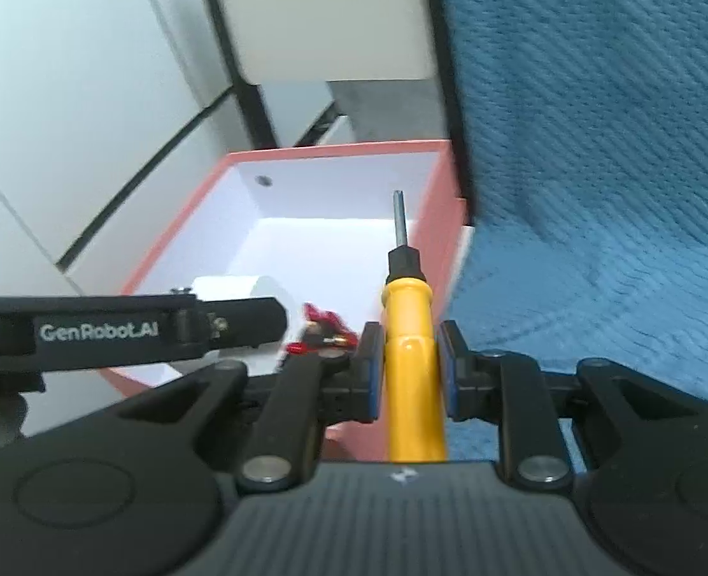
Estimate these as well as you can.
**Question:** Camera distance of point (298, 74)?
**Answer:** Relative to the camera, point (298, 74) sits at a depth of 55.7 centimetres.

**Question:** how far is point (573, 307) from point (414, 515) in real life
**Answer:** The Euclidean distance from point (414, 515) to point (573, 307) measures 43.7 centimetres.

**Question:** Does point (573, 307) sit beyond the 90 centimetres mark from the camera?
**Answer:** nope

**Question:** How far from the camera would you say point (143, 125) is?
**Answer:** Point (143, 125) lies at roughly 64.3 centimetres from the camera.

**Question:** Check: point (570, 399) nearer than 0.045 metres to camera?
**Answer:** nope

